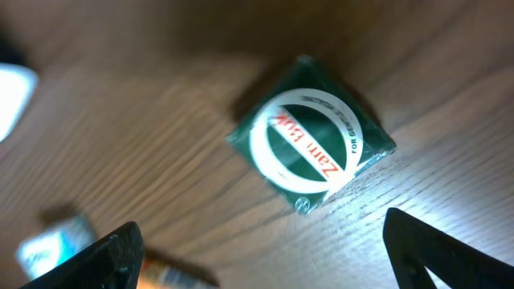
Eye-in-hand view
Operator: What width must the gripper clear to close on the green box? Tell me briefly.
Robot: The green box: about 0.060 m.
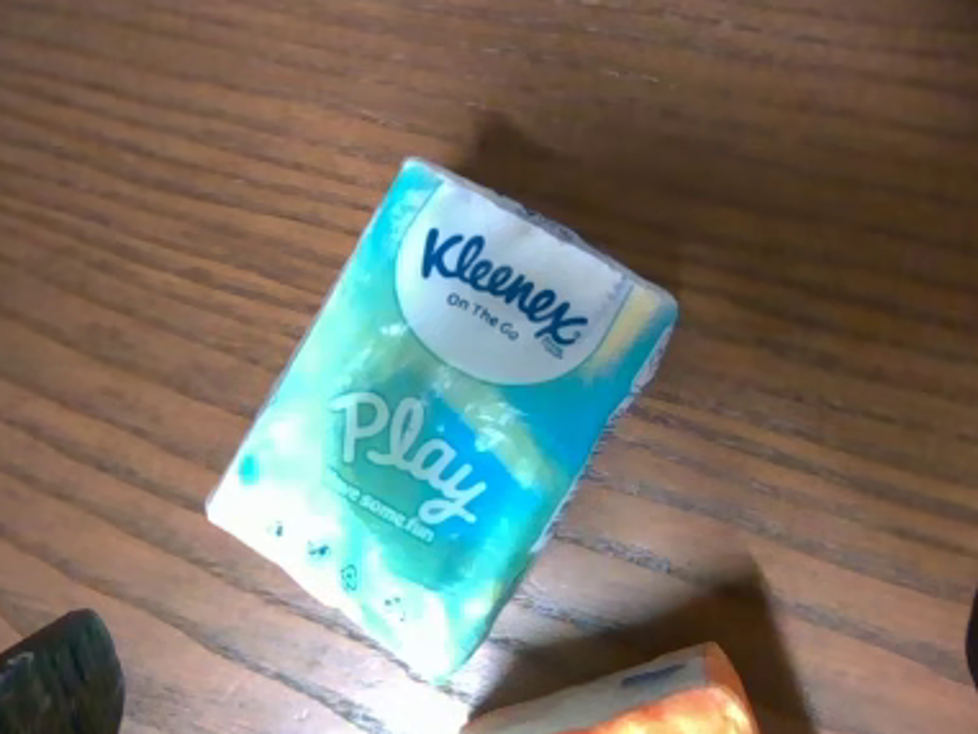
Operator: What width must the gripper clear to close on the Kleenex Play tissue pack? Tell me briefly.
Robot: The Kleenex Play tissue pack: about 0.050 m.
